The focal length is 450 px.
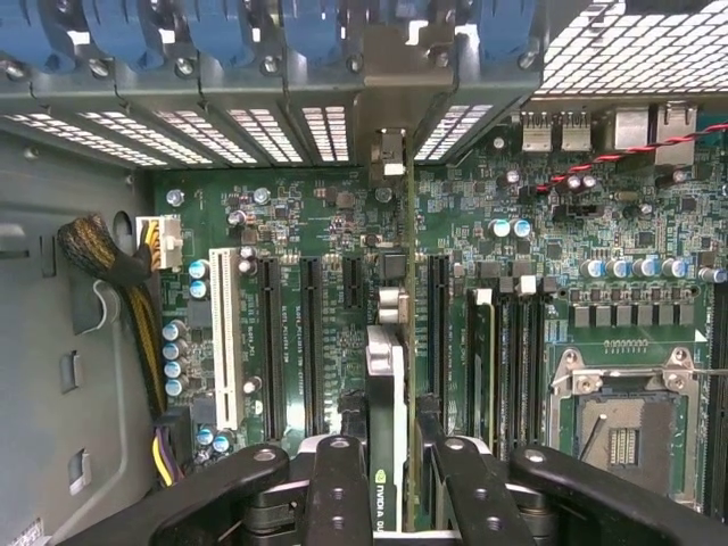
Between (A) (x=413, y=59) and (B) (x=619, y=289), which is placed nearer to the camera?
(A) (x=413, y=59)

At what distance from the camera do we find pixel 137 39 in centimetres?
9.4

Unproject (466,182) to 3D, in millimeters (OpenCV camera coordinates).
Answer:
(50, -47, 217)

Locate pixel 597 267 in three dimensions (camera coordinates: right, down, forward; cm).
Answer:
(11.4, -0.5, 21.7)

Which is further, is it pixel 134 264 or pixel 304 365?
pixel 304 365

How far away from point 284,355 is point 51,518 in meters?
0.107

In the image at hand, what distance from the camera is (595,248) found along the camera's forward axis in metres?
0.220

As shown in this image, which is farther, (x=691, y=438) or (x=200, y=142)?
(x=691, y=438)

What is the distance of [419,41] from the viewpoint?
0.104 m

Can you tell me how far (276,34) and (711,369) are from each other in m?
0.254

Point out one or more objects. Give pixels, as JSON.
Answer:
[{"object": "gpu", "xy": [385, 365]}]

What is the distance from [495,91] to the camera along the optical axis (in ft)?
0.364

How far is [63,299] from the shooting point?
160 mm

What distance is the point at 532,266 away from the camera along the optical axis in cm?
22.0

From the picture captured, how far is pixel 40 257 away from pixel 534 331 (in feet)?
0.683

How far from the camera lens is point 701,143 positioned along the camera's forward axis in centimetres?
21.7

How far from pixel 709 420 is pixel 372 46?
0.819 feet

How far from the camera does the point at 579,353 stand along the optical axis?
0.224 meters
